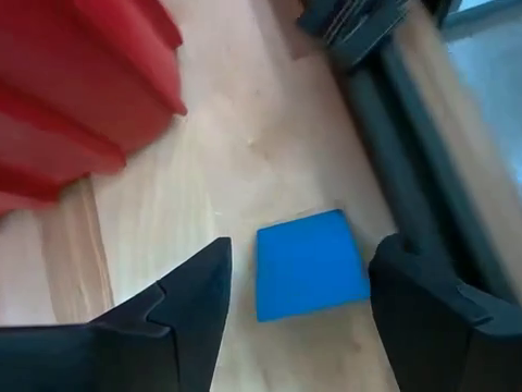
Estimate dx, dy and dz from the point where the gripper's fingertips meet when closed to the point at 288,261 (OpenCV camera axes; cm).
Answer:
(-0.5, 0.2, 0.4)

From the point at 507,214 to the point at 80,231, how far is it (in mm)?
155

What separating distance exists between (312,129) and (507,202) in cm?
7.0

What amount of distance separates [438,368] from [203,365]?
0.048 m

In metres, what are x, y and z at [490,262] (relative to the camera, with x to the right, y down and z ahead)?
(0.070, 0.020, 0.105)

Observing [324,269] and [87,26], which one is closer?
[87,26]

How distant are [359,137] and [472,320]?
0.084 meters

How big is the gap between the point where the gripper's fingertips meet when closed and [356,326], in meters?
0.032

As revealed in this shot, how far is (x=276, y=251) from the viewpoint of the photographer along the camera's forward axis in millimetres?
118

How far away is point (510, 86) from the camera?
0.396 feet

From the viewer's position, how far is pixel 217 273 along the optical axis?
85 millimetres

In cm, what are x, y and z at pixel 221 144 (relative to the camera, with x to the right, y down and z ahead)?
(-1.5, -2.0, 14.1)

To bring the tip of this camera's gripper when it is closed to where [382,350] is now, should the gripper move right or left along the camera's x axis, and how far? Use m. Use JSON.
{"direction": "right", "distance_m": 0.026}

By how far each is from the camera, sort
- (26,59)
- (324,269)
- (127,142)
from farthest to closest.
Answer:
(127,142), (324,269), (26,59)

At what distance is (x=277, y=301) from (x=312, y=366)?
0.103 feet

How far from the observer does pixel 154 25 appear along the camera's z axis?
0.430 feet

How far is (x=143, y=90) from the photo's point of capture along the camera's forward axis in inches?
4.45

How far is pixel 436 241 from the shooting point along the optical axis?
108mm

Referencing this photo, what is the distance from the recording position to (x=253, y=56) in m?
0.147

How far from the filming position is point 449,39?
5.05 inches

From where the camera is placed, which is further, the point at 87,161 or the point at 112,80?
the point at 87,161

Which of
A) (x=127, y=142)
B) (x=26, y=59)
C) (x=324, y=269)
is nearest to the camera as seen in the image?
(x=26, y=59)

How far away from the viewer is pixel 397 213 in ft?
0.383

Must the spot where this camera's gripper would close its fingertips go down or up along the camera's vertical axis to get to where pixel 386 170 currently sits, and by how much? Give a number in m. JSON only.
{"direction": "up", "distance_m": 0.027}

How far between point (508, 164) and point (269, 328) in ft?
0.321

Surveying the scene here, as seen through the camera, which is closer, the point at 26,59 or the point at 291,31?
the point at 26,59

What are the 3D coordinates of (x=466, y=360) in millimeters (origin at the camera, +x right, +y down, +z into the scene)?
(35, 28, 59)
